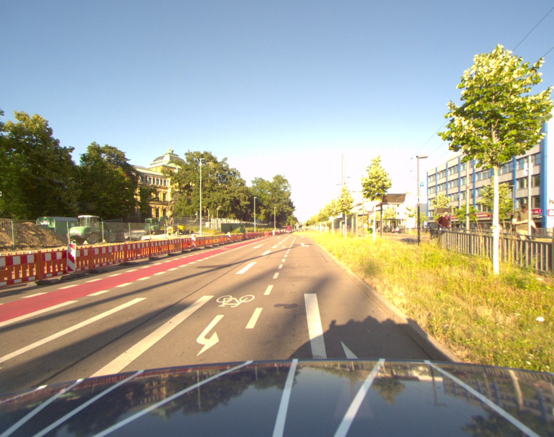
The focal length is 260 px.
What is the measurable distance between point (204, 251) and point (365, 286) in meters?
17.2

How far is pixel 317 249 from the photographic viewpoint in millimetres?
18592

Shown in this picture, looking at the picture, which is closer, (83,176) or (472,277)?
(472,277)

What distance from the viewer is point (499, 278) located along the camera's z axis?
17.5 feet

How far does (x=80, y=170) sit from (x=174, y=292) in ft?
154

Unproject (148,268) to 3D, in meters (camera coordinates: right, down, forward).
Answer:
(-5.90, 2.38, 12.35)

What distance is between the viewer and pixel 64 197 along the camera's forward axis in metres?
39.6

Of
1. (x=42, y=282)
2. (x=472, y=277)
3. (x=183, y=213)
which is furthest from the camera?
(x=183, y=213)

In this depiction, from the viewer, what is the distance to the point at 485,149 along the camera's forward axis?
17.6 ft

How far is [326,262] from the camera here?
456 inches

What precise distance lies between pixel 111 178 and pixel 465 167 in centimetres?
5092

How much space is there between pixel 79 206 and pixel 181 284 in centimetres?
4396

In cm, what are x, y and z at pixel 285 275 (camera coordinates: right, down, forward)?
(36, 205, 913)

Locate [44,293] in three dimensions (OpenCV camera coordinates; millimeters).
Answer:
(-6927, 2283, 8170)

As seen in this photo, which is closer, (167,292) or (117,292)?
(167,292)

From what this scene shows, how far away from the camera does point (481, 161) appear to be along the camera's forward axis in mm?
5334

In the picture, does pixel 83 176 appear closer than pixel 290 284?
No

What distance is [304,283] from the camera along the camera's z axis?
7591 millimetres

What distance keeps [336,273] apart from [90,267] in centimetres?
1006

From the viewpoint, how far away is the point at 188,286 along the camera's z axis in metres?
8.02

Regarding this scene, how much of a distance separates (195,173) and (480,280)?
232ft

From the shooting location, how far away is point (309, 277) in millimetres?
8496

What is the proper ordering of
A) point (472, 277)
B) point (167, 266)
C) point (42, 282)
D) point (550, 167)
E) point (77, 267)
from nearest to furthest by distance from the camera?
point (472, 277), point (42, 282), point (77, 267), point (167, 266), point (550, 167)
